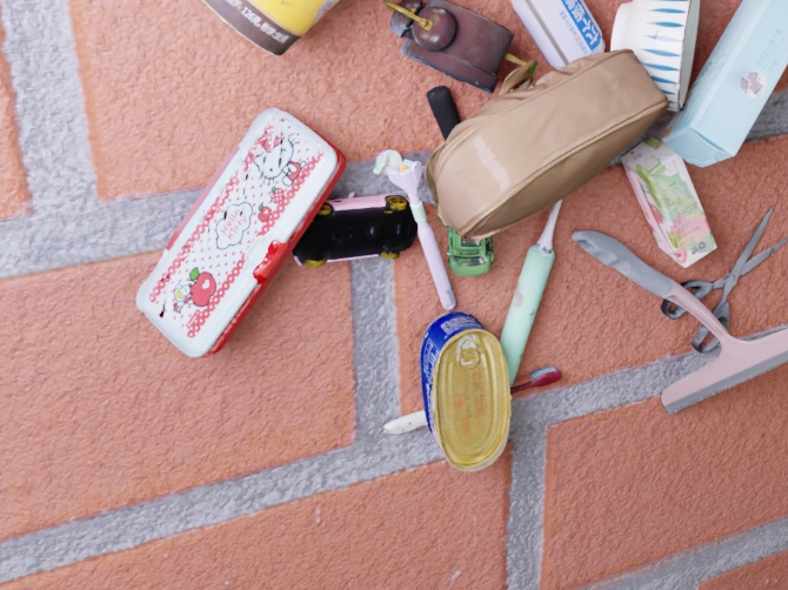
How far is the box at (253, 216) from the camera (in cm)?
84.8
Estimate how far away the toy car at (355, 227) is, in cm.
90.8
